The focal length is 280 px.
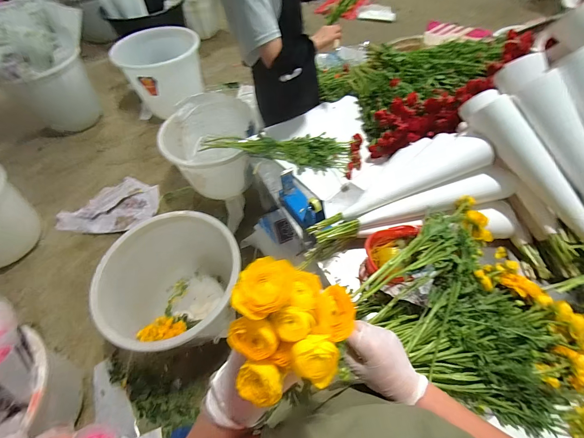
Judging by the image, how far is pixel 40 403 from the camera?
3.237ft

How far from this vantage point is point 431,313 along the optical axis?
62.8cm

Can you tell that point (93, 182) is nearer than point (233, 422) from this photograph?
No

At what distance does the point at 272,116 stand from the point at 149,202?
1.229 metres

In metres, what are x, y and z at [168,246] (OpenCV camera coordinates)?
(-0.548, 0.121, 1.263)

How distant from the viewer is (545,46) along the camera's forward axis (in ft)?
2.769

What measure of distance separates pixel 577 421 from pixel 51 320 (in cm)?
202.1

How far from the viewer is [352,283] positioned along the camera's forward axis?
754 mm

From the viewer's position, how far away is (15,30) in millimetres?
1905

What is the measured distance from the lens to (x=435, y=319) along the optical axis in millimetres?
628

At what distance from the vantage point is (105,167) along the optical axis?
2.225m

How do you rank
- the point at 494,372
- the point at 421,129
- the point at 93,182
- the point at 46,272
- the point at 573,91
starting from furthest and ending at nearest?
the point at 93,182
the point at 46,272
the point at 421,129
the point at 573,91
the point at 494,372

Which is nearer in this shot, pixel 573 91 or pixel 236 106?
pixel 573 91

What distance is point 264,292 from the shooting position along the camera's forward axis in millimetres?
188

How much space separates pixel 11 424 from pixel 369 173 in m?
1.387

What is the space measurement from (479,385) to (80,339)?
1747mm

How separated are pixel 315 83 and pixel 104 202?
1.662 metres

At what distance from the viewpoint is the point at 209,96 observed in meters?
1.768

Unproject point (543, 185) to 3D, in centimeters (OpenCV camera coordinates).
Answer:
(60.6, -8.0, 68.3)

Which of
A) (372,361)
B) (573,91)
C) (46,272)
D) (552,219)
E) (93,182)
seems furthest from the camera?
(93,182)

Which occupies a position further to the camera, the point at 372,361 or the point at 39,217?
the point at 39,217

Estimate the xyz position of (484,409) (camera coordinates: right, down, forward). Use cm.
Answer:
(38.8, 38.2, 57.1)

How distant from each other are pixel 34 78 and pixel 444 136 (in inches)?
101.14
